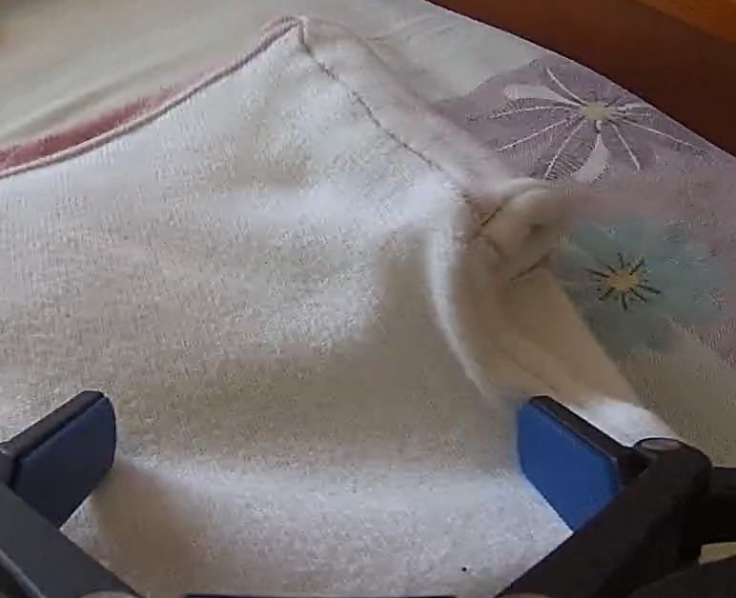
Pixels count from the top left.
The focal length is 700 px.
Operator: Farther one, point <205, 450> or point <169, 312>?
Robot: Point <169, 312>
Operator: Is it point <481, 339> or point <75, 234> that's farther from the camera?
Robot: Point <75, 234>
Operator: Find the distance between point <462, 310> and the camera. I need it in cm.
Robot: 16.3 cm
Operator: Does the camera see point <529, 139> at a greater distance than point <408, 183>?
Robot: Yes
